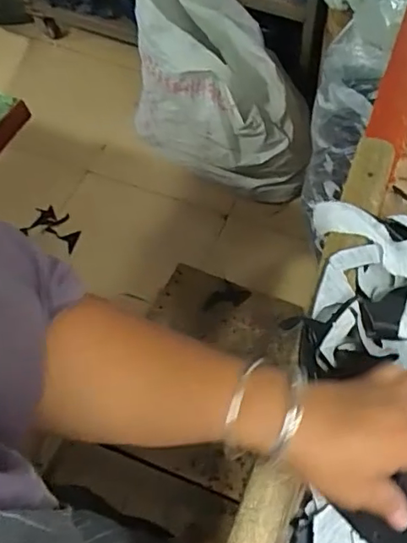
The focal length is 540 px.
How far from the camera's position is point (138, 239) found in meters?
1.921

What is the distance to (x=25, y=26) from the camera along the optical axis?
2019mm

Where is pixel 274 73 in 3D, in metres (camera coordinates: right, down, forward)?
(0.215, -0.577, 1.549)

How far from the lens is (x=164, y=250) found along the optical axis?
1921 millimetres

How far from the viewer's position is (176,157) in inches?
67.72

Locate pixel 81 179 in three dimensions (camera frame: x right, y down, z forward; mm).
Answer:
(-361, -298, 1837)

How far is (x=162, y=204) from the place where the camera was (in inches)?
72.70

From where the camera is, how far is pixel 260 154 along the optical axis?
1.564 m

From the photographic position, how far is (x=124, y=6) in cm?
187.9

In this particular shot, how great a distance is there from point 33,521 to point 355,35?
0.908m

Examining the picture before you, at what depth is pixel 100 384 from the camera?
0.369 meters

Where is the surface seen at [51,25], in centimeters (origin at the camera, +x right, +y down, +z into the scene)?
(-49.4, -85.1, 199.4)

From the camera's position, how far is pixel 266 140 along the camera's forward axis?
60.10 inches

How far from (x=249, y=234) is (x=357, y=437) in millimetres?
1511
